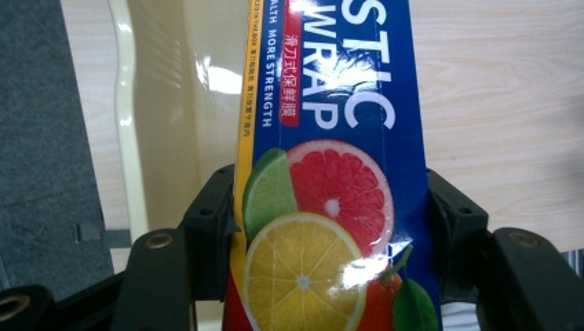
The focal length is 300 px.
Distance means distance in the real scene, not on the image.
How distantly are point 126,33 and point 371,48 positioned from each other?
0.140 metres

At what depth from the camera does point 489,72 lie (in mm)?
360

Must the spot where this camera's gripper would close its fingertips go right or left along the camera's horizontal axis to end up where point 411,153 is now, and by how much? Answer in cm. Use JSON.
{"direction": "right", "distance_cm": 2.6}

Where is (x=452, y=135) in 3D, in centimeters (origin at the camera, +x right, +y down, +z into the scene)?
(19.6, -3.7, 36.3)

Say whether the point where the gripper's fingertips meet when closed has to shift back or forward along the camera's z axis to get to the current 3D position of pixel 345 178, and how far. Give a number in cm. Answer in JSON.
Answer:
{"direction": "back", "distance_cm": 2.7}

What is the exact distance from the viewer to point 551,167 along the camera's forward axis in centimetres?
39.2

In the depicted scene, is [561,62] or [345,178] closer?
[345,178]

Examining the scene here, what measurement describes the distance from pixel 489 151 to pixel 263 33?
37.7 centimetres

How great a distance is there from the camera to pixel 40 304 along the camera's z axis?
57mm

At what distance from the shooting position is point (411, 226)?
0.084 meters

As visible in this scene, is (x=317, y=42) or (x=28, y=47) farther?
(x=28, y=47)

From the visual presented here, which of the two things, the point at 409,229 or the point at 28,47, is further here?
the point at 28,47

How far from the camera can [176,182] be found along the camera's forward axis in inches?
8.98

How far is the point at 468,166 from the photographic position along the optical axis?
37.2cm

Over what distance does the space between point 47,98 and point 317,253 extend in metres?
1.105

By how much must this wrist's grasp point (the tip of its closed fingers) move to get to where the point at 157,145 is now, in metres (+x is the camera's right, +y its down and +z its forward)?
(-0.097, -0.021, 0.080)

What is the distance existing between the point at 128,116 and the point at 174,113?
8.2 centimetres

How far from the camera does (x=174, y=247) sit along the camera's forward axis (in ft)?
0.221

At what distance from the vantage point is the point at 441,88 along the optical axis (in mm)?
354

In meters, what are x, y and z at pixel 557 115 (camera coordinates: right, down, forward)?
(0.342, -0.065, 0.383)

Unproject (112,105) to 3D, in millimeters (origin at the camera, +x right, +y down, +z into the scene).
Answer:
(-180, -60, 296)

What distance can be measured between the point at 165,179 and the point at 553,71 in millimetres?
466

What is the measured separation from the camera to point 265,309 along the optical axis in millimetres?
76

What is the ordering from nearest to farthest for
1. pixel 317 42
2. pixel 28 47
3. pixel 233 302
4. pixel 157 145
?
pixel 233 302 → pixel 317 42 → pixel 157 145 → pixel 28 47

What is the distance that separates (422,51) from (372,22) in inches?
10.98

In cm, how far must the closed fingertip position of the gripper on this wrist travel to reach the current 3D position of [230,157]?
21.9

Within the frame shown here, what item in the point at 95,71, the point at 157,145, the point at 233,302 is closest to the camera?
the point at 233,302
